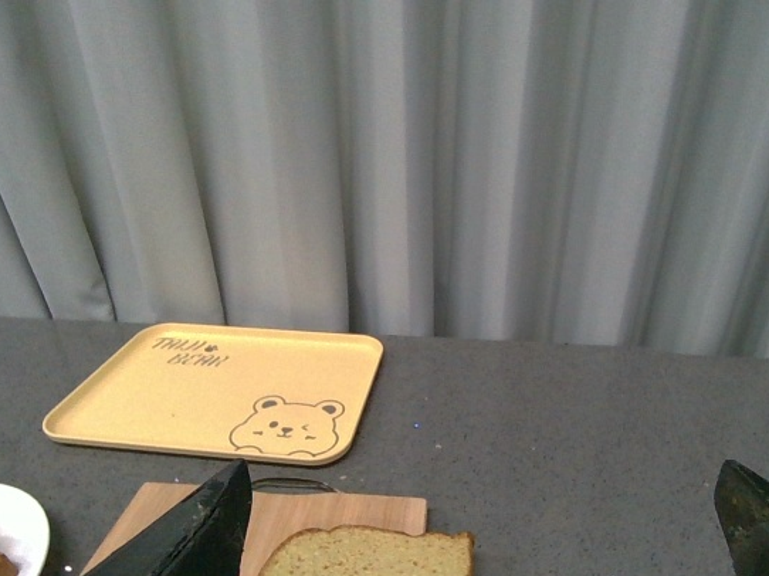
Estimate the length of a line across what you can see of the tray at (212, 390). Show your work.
True size ≈ 31.0 cm
Edges: (81, 384), (365, 402)
Size in the image = √((365 - 81)² + (402 - 384)²) = 285 px
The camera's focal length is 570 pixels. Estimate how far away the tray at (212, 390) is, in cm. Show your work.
Distance = focal length × true size / size in the image = 570 × 31.0 / 285 = 62.0 cm
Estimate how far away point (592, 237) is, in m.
0.67
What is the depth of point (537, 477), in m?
0.50
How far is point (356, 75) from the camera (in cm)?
59.2
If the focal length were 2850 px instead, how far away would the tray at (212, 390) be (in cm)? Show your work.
Distance = focal length × true size / size in the image = 2850 × 31.0 / 285 = 310.0 cm
